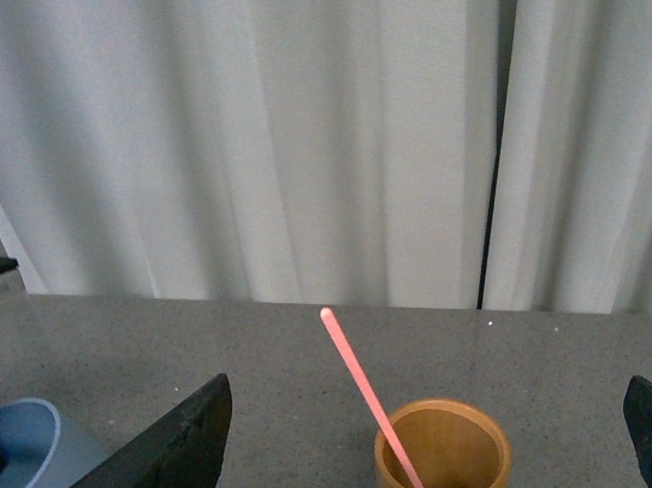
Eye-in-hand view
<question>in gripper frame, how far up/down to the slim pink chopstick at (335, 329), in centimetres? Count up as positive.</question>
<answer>-8.2</answer>
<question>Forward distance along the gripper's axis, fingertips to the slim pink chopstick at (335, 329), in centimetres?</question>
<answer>13.5</answer>
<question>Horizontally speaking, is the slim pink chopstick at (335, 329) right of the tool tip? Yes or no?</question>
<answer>no</answer>
